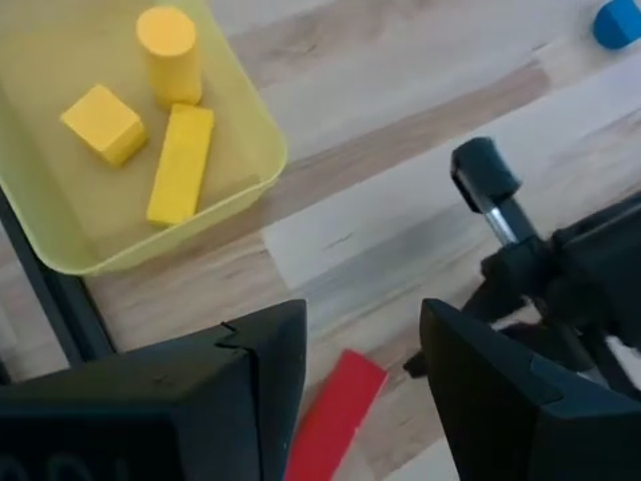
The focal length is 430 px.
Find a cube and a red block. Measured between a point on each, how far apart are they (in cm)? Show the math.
Cube: at (99, 118), depth ≈ 23.8 cm
Red block: at (337, 414), depth ≈ 27.0 cm
Gap in the image plane ≈ 22.1 cm
Depth gap = 27.0 - 23.8 = 3.2 cm
Total distance = sqrt(gap in the image plane^2 + depth gap^2) = sqrt(22.1^2 + 3.2^2) = 22.3 cm
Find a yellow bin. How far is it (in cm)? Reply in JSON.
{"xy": [22, 54], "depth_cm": 26.5}
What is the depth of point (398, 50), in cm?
32.5
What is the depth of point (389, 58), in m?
0.32
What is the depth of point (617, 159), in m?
0.35
